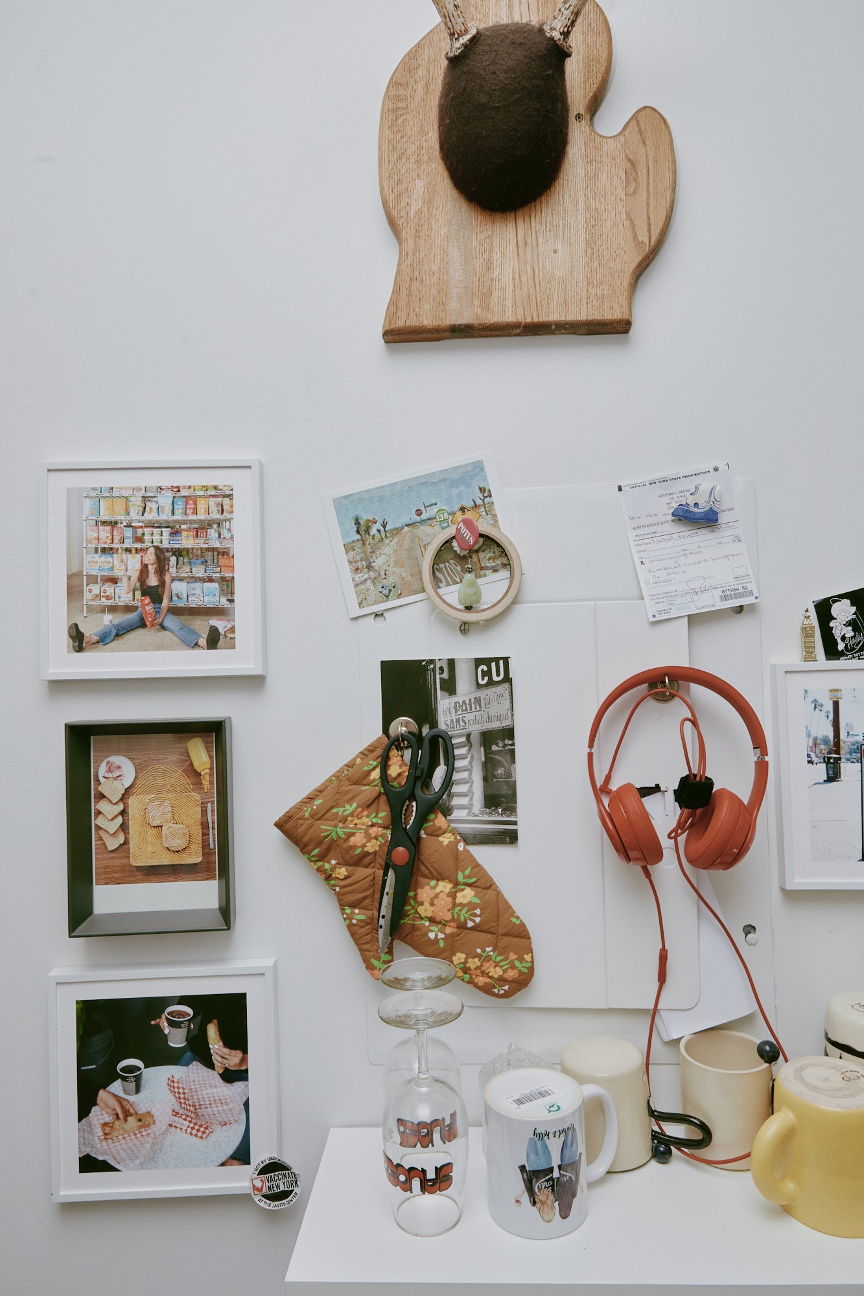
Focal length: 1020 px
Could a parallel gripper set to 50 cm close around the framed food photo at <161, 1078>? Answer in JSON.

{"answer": true}

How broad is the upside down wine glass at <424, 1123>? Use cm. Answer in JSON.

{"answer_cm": 6.7}

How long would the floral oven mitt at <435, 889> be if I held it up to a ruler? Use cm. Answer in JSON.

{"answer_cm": 26.2}

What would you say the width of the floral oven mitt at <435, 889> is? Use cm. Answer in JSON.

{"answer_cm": 13.7}

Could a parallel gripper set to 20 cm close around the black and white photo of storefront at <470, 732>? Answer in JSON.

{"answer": true}

